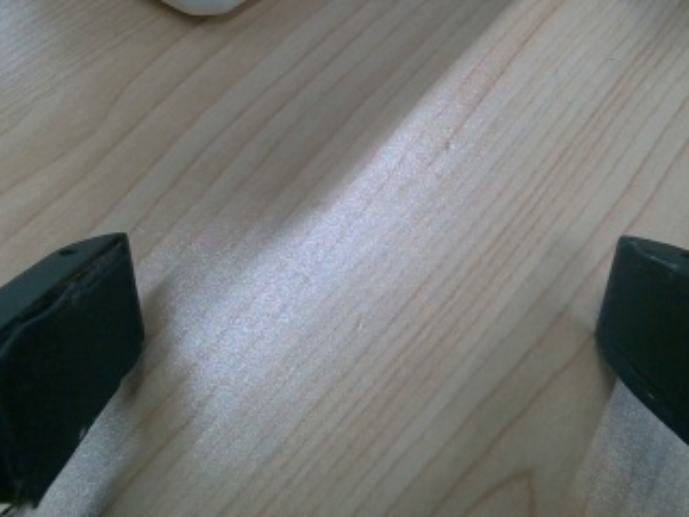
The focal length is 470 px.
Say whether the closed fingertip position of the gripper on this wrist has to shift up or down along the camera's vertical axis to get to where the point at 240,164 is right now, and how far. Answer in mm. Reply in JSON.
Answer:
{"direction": "up", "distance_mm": 25}

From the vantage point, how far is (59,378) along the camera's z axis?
0.066m

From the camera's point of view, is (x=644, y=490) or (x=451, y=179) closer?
(x=644, y=490)

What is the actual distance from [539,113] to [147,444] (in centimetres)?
12.2

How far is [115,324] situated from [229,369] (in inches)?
1.02

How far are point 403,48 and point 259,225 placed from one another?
0.219 feet

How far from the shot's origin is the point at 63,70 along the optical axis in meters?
0.125

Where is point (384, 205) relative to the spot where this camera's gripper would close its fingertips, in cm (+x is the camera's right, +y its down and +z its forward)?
(0.1, -1.5, 0.0)

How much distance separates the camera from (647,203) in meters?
0.114

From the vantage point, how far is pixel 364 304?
10.2 cm

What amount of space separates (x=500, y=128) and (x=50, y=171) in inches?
4.46

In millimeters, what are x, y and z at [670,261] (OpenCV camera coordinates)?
(52, 1, 74)

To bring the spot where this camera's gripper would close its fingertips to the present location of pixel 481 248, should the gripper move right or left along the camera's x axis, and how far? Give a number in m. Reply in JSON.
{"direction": "right", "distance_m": 0.023}

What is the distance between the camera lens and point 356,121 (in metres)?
0.121

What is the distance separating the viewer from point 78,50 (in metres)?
0.128

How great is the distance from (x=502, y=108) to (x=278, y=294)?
7.7 centimetres

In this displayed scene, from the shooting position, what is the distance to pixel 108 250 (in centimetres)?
7.9

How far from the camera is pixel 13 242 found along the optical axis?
10.6 centimetres

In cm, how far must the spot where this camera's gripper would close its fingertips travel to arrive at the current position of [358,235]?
1.0

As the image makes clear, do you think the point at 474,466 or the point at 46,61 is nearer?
the point at 474,466

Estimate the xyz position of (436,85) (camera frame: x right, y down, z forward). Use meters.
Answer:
(0.025, -0.047, 0.126)

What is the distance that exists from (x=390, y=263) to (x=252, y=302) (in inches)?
1.25

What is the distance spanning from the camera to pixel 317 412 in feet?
0.307

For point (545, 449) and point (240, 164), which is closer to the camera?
point (545, 449)

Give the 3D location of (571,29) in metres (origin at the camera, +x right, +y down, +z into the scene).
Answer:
(0.066, -0.067, 0.136)
